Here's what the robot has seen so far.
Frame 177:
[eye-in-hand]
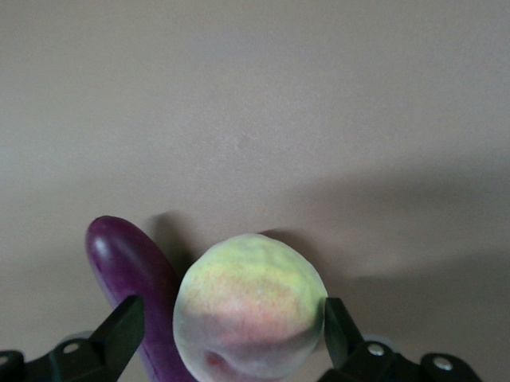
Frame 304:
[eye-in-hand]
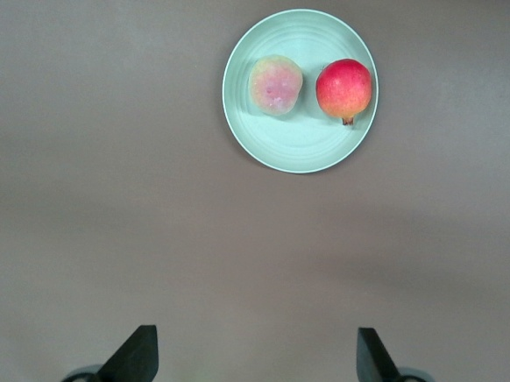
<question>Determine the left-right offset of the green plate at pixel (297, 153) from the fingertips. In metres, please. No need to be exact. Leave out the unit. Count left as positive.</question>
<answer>-0.04</answer>
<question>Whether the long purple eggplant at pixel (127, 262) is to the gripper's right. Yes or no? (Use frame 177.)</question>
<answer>no</answer>
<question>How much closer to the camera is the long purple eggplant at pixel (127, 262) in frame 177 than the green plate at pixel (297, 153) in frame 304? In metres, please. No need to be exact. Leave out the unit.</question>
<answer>0.37</answer>
